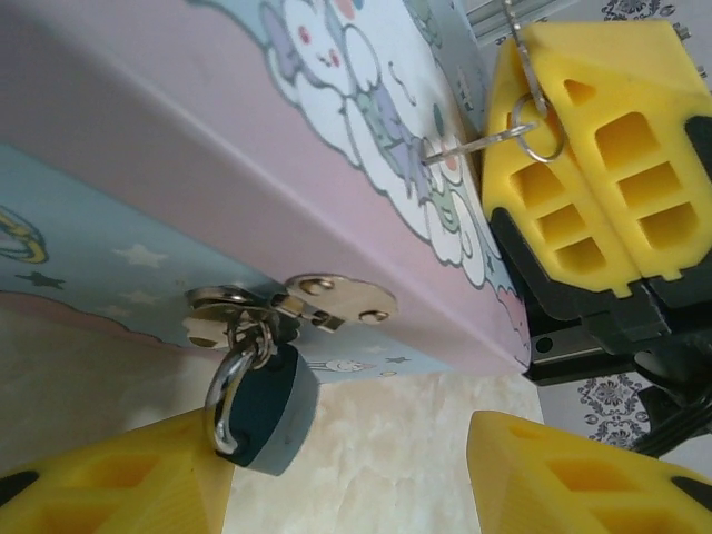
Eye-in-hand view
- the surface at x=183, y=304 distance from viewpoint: 77 millimeters
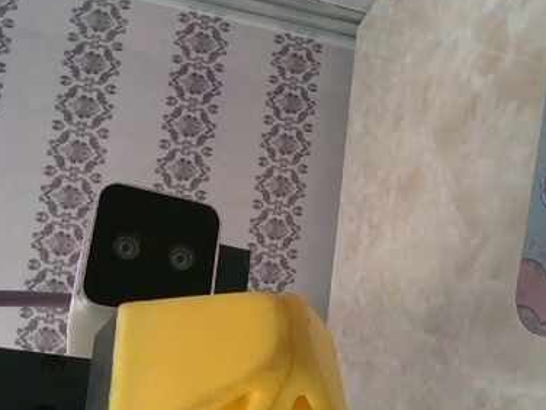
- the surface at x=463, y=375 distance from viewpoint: 368 millimeters
